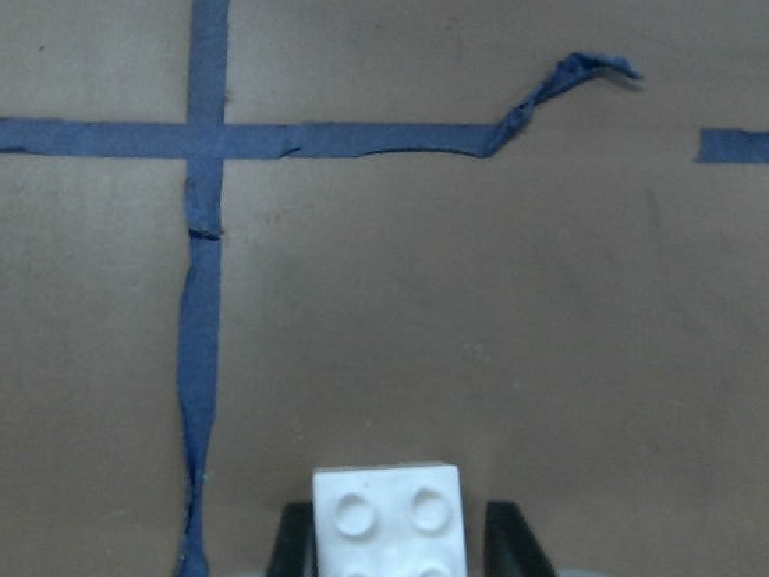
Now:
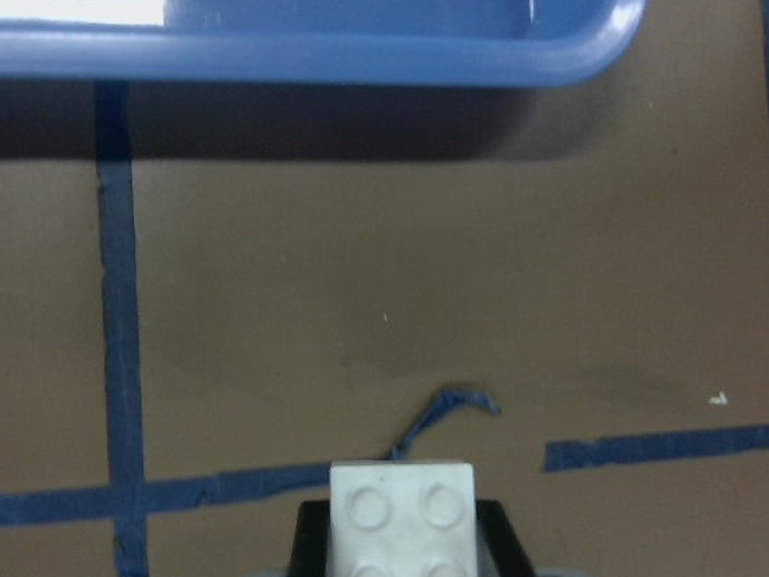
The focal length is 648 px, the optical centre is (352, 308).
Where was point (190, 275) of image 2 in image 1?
out of view
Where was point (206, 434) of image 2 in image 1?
[296, 80]
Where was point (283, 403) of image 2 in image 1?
[383, 56]
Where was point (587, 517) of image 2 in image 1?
[758, 221]
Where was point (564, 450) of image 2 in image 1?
[725, 140]
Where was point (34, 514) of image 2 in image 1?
[102, 146]
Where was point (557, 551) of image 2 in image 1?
[721, 257]
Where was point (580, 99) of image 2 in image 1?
out of view
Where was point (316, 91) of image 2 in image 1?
out of view
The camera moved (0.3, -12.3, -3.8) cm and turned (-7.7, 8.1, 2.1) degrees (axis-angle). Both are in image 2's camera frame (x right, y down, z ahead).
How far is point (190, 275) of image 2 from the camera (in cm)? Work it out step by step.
Same point in image 1: out of view, so can't triangulate
Depth ≈ 20.2 cm
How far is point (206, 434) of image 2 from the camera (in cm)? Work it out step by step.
Same point in image 1: (296, 80)
Lens distortion: small
With the camera's turn undone = (296, 80) rotated by (7.7, -8.1, -2.1) degrees = (185, -26)
Shift in y = -26 - 434 = -460 px
Pixels from centre = -26 - 308 = -334 px
Depth = (focal length × move down - pixels from centre × move ahead) / shift = (648 × (-12.3) - (-334) × (-3.8)) / (-460) = (-7970.4 - 1269.2) / (-460) = -9239.6 / (-460) = 20.1 cm
